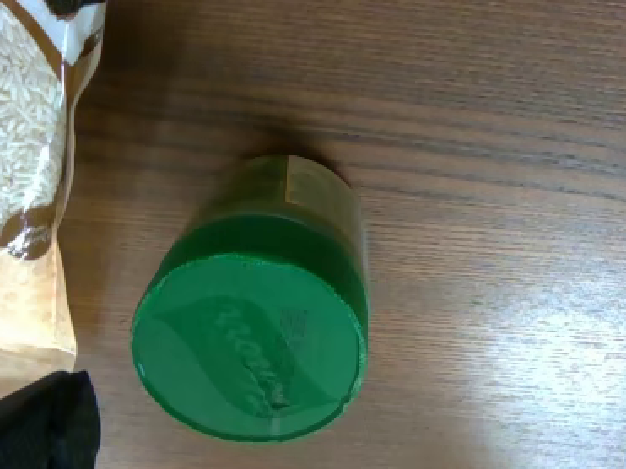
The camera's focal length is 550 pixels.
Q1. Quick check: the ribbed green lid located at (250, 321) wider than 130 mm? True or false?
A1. false

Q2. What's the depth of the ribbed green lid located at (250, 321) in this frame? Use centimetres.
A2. approx. 14.7 cm

